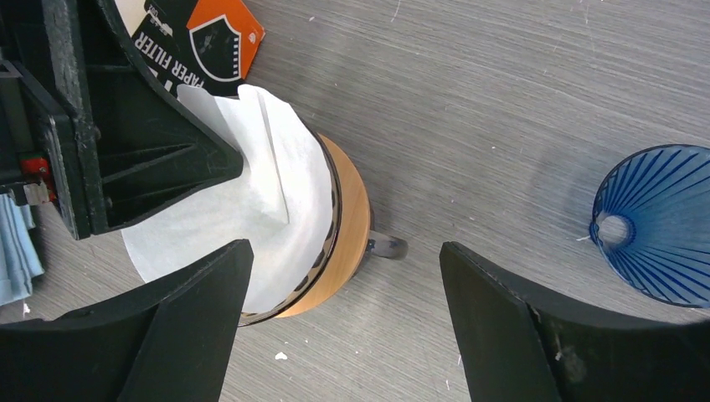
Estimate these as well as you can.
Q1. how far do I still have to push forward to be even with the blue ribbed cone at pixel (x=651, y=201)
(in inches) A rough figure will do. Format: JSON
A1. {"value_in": 3}

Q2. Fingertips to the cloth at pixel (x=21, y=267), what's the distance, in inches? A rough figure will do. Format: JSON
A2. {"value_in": 15}

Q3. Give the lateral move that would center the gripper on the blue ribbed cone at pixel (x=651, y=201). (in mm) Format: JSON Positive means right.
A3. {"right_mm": 206}

